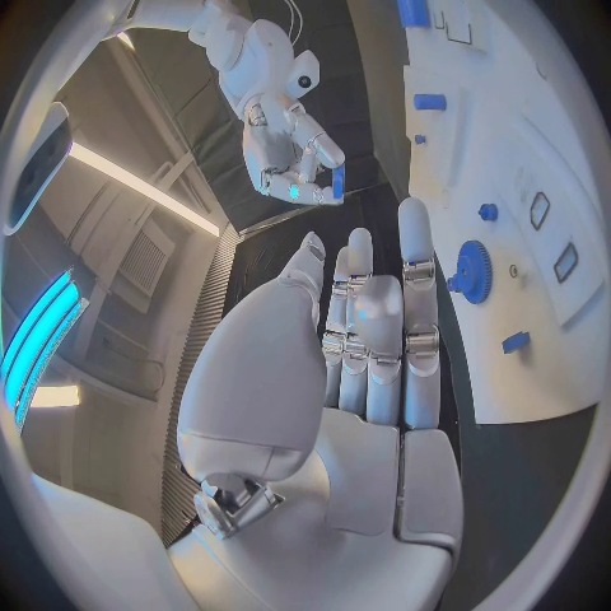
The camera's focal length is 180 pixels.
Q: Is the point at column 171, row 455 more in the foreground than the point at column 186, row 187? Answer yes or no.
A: yes
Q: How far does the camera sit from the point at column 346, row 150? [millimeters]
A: 938 mm
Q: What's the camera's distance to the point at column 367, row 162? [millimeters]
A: 996 mm
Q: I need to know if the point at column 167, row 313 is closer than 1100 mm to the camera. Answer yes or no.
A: no
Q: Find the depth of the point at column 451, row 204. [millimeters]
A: 172 mm
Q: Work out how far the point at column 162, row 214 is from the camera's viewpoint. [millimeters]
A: 1674 mm
